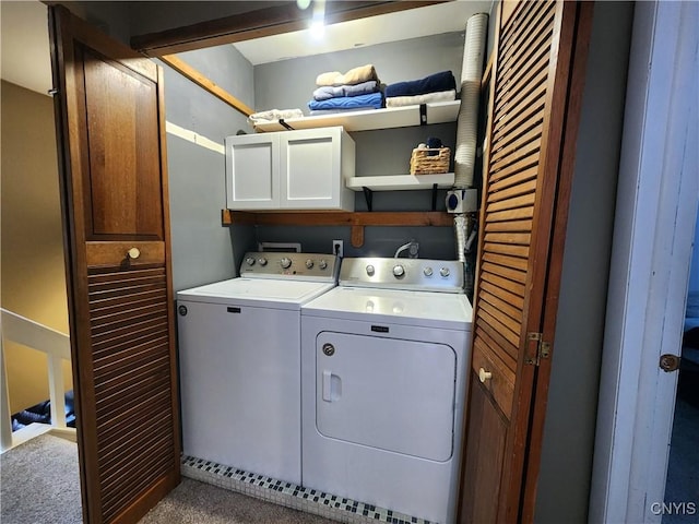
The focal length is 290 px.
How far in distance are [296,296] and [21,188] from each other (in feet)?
9.88

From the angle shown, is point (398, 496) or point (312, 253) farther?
point (312, 253)

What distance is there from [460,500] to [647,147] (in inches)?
56.3

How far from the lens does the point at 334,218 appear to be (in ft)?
6.89

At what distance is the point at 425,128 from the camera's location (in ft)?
6.49

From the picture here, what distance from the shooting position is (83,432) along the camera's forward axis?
1142 mm

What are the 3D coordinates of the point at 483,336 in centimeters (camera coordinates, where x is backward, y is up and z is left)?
(-106, -27, -48)

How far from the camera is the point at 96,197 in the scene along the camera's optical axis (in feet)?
3.77

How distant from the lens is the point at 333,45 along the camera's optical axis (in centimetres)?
205

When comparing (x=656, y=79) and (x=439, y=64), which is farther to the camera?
(x=439, y=64)

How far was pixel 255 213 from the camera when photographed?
2.27m

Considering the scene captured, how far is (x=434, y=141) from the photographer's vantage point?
1.73 m

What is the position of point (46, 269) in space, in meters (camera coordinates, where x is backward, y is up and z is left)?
(-2.94, -0.07, 3.03)

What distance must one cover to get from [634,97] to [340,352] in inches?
50.9

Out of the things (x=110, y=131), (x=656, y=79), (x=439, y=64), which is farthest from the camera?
(x=439, y=64)

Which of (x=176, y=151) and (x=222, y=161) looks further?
(x=222, y=161)

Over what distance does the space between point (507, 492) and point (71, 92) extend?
74.1 inches

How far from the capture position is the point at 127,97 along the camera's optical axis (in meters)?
1.26

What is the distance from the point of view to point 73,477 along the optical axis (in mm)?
1635

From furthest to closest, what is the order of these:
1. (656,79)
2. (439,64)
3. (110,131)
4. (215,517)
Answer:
(439,64), (215,517), (110,131), (656,79)

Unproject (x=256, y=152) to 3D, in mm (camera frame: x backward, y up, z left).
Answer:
(-1929, 719, 612)

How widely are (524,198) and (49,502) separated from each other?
248 centimetres

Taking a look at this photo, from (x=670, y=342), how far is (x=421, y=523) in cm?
122
